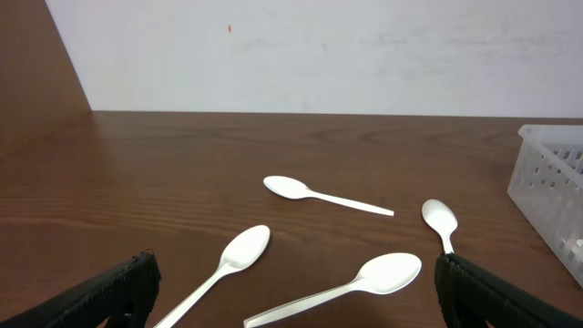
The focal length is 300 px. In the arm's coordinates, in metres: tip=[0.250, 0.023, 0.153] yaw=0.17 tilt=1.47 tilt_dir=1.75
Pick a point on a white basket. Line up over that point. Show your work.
White basket: pixel (545, 187)
Spot straight below the gripper: below the picture
Offset right in the picture ≈ 0.257 m
Offset up in the picture ≈ 0.182 m
Picture right, in the arm's axes = (cos(yaw), sin(yaw)) = (cos(0.17), sin(0.17)) = (0.986, 0.169)
Picture up, in the arm's axes = (-sin(yaw), cos(yaw)) = (-0.169, 0.986)
Move = offset right * picture right + offset up * picture up = 0.257 * (0.986, 0.169) + 0.182 * (-0.169, 0.986) = (0.223, 0.223) m
Goal = tip + move = (0.250, 0.023) + (0.223, 0.223) = (0.473, 0.246) m
Length of the move = sqrt(0.223^2 + 0.223^2) = 0.315 m
Already lined up (within 0.02 m)? 0.315 >= 0.02, so no
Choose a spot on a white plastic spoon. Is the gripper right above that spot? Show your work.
White plastic spoon: pixel (243, 250)
Spot straight below the gripper: below the picture
Offset right in the picture ≈ -0.054 m
Offset up in the picture ≈ 0.147 m
Picture right, in the arm's axes = (cos(yaw), sin(yaw)) = (cos(0.17), sin(0.17)) = (0.986, 0.169)
Picture up, in the arm's axes = (-sin(yaw), cos(yaw)) = (-0.169, 0.986)
Move = offset right * picture right + offset up * picture up = -0.054 * (0.986, 0.169) + 0.147 * (-0.169, 0.986) = (-0.078, 0.136) m
Goal = tip + move = (0.250, 0.023) + (-0.078, 0.136) = (0.172, 0.159) m
Length of the move = sqrt((-0.078)^2 + 0.136^2) = 0.157 m
Lined up (within 0.02 m)? 0.157 >= 0.02, so no
